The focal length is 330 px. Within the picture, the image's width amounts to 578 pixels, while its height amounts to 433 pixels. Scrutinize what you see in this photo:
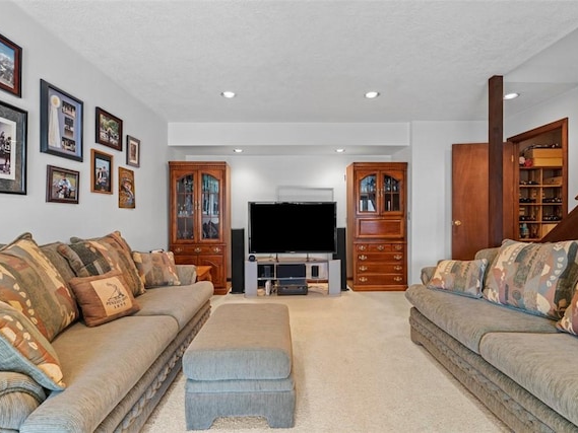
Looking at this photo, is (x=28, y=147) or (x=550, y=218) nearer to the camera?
(x=28, y=147)

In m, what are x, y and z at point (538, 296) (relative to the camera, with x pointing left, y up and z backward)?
(-1.50, -0.48, -2.00)

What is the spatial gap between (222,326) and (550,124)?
425cm

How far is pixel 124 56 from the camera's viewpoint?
2.69m

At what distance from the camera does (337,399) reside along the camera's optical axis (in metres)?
1.96

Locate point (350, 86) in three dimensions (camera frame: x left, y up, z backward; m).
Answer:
(-0.62, 1.31, -3.35)

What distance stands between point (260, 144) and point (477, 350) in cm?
369

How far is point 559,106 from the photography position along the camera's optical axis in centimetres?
374

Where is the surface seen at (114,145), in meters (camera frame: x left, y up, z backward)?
(1.68, 0.68, -3.21)

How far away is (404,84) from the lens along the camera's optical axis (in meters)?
3.32

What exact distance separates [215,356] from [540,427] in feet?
4.77

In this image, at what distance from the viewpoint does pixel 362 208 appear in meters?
4.89

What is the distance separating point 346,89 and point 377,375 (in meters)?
2.66

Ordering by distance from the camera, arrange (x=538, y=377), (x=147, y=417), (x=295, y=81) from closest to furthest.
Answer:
(x=538, y=377) → (x=147, y=417) → (x=295, y=81)

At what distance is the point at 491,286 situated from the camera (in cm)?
234

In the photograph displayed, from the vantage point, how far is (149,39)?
241 cm

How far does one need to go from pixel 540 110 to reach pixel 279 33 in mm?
3499

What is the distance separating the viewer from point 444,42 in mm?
2484

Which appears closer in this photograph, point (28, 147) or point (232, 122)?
point (28, 147)

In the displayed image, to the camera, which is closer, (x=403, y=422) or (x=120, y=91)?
(x=403, y=422)

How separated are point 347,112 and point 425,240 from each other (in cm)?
208

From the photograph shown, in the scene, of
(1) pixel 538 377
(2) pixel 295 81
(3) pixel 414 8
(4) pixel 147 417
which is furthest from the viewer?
(2) pixel 295 81

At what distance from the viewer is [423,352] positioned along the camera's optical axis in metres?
2.66
